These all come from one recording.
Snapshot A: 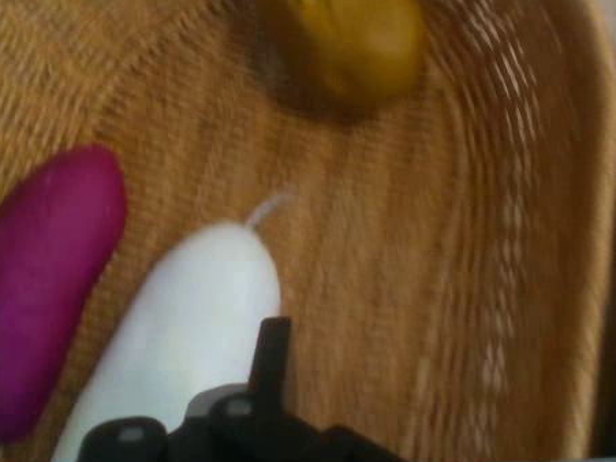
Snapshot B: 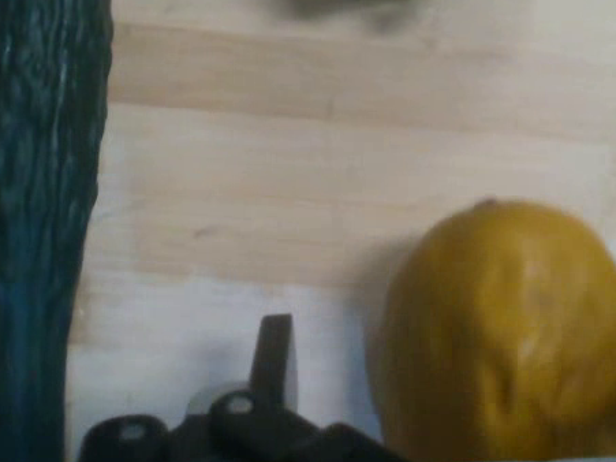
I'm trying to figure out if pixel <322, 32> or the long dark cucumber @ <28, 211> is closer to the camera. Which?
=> long dark cucumber @ <28, 211>
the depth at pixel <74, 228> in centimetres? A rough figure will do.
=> 21
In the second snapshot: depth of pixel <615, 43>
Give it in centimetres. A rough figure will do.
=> 25
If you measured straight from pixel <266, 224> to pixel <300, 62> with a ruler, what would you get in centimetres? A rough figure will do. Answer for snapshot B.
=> 5
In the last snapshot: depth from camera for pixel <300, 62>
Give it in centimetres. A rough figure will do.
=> 24
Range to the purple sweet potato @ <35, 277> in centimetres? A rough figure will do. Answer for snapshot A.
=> 31
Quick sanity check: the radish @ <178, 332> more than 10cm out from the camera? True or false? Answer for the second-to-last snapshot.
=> True
